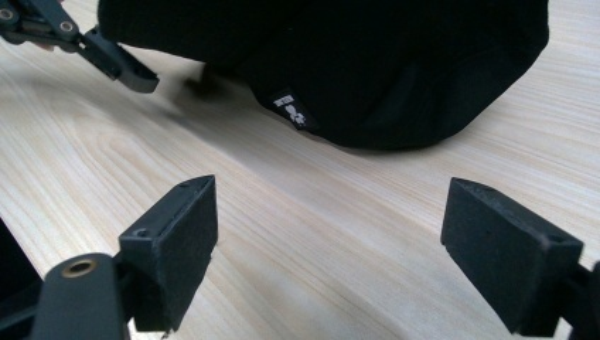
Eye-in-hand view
At which pixel can you see the hat, and how far away, in cm? If it isn't there, say "null". x=340, y=58, 15.5 cm
